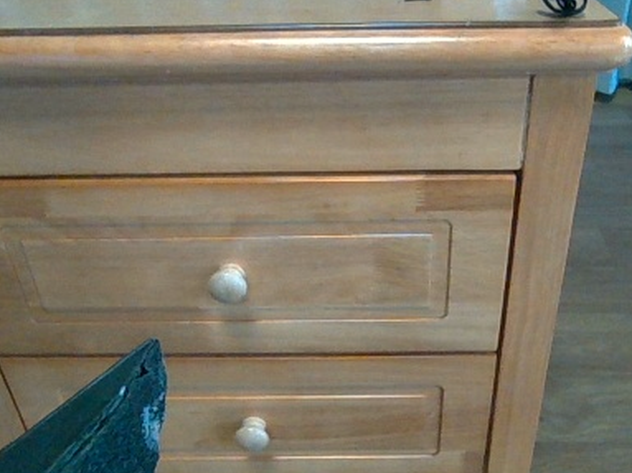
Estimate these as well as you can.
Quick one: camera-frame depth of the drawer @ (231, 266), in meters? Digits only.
0.442
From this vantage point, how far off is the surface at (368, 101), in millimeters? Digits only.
372
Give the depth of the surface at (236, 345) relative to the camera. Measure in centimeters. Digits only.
48.4
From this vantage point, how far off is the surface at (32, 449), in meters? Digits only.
0.078
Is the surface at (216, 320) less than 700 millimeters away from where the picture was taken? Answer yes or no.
yes
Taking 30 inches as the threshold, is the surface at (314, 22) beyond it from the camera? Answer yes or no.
no
